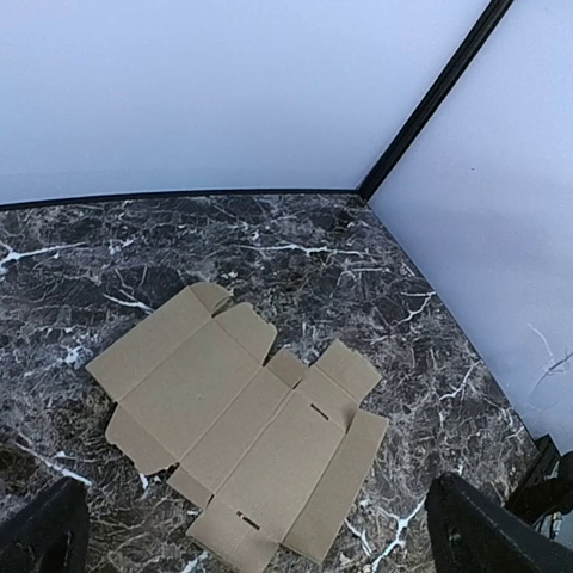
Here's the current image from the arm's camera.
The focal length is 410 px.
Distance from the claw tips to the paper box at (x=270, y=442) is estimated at 38.3 cm.
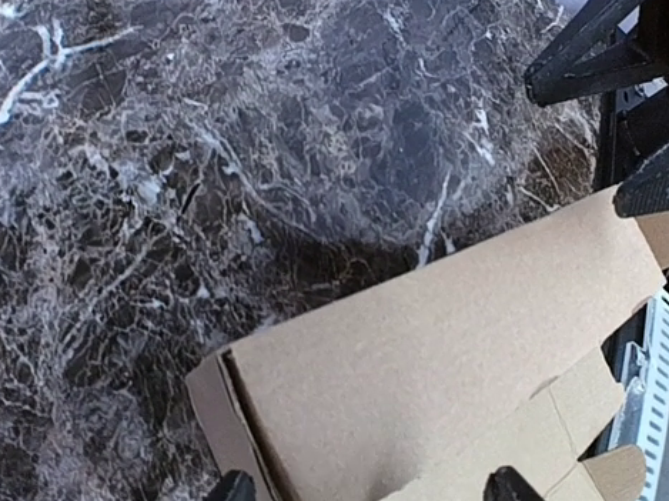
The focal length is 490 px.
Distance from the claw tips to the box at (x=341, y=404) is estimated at 2.5 cm.
